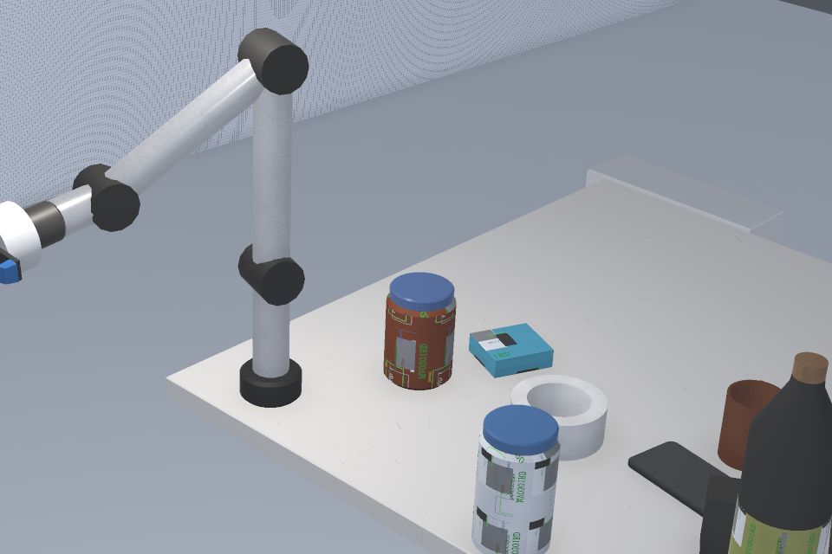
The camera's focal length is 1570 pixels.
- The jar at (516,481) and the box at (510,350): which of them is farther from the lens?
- I'd go with the box.
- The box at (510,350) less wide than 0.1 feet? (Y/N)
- N
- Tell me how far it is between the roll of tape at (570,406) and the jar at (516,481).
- Just about 1.0 feet.
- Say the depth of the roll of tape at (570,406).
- Its depth is about 6.2 feet.
